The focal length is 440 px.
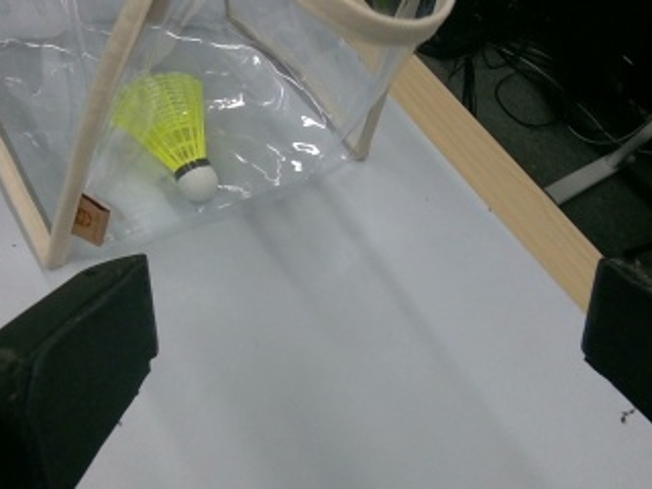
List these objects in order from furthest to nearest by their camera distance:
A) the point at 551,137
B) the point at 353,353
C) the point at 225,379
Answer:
the point at 551,137 → the point at 353,353 → the point at 225,379

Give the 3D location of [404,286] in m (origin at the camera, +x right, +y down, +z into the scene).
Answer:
(0.058, 0.031, 0.327)

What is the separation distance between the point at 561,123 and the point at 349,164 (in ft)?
4.966

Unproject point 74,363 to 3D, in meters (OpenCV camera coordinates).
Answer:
(-0.035, 0.017, 0.063)

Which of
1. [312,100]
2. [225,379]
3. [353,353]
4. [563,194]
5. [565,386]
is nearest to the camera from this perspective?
[225,379]

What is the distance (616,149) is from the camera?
59.88 inches

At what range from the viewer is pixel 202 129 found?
1.017ft

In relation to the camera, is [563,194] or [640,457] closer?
[640,457]

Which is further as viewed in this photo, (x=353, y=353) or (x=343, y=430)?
(x=353, y=353)

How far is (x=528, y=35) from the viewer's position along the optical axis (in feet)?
5.907

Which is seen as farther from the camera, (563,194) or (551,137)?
(551,137)

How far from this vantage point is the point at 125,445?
236mm

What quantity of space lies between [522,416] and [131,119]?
0.336m

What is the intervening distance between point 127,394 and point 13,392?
2.7cm

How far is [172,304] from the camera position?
0.279m

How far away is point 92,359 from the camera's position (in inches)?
2.64

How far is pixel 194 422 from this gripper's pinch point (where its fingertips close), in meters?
0.186

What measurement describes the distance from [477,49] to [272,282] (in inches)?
66.14

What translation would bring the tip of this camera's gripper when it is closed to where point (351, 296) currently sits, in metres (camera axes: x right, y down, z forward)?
(0.008, 0.030, 0.200)

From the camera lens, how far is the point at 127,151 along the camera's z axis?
0.326 m

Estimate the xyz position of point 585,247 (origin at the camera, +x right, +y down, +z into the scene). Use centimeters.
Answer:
(25.0, 0.3, 42.0)

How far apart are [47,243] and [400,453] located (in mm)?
250

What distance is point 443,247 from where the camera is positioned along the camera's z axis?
0.353 m

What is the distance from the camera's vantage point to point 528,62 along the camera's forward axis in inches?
68.07

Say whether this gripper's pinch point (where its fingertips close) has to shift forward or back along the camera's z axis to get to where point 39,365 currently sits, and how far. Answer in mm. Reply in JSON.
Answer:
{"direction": "back", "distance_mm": 57}

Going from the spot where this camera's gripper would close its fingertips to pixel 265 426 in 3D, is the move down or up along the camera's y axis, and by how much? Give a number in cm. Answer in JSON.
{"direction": "down", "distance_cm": 9.9}

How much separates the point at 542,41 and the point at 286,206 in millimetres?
1891
